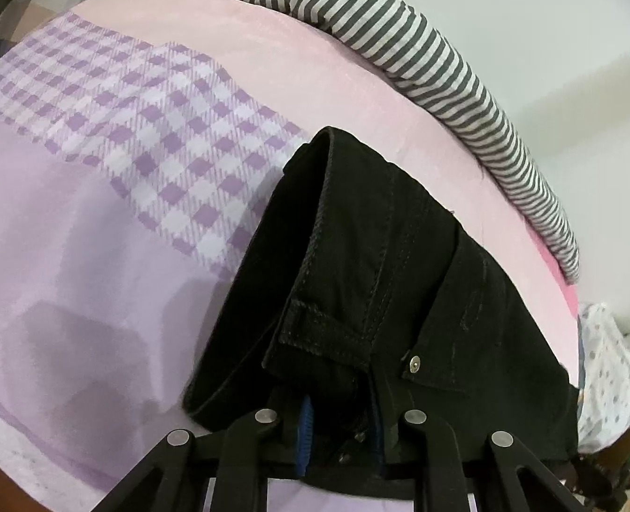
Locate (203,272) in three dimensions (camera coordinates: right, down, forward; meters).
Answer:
(-0.059, 0.008, 0.144)

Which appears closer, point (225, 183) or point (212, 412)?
point (212, 412)

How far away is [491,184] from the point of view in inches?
16.00

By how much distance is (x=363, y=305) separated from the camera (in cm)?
10.6

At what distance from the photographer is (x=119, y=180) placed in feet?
0.420

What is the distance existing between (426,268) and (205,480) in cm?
13.9

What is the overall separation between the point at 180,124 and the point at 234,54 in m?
0.107

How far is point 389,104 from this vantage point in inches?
12.01

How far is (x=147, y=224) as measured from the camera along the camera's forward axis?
134mm

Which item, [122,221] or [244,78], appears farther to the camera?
[244,78]

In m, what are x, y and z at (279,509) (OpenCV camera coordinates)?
(-0.022, 0.130, 0.106)

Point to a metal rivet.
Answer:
[413,364]

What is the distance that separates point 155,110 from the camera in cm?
15.2

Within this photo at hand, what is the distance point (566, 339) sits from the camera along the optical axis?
0.455 m

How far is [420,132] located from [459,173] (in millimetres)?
81

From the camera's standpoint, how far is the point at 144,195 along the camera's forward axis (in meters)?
0.136

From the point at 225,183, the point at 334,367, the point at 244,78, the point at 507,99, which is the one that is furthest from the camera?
the point at 507,99

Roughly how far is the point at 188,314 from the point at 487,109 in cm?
42.6
